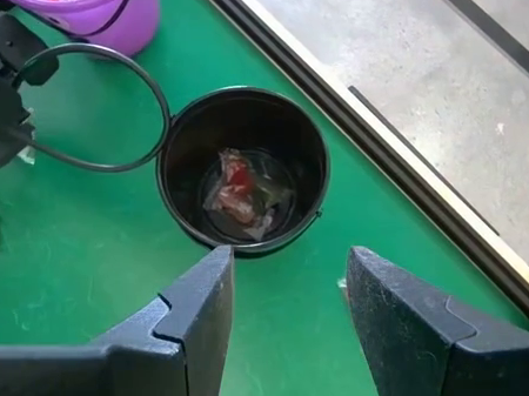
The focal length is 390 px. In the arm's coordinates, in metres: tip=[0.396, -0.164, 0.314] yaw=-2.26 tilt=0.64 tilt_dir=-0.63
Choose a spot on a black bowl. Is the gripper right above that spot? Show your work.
Black bowl: at (243, 118)
Where the gripper would land: (286, 300)
Offset right in the image: about -0.040 m
Offset up in the image: about 0.173 m
Image right, in the arm's axes = (cos(yaw), sin(yaw)) = (cos(-2.26), sin(-2.26)) = (-0.636, -0.772)
Image up, in the arm's axes = (-sin(yaw), cos(yaw)) = (0.772, -0.636)
Move = offset right * image right + offset up * image up = -0.040 * (-0.636, -0.772) + 0.173 * (0.772, -0.636) = (0.159, -0.079) m
Goal = tip + move = (0.396, -0.164) + (0.159, -0.079) = (0.555, -0.243) m
Distance to move = sqrt(0.159^2 + (-0.079)^2) = 0.178 m
Lined up (within 0.02 m)? 0.178 >= 0.02, so no
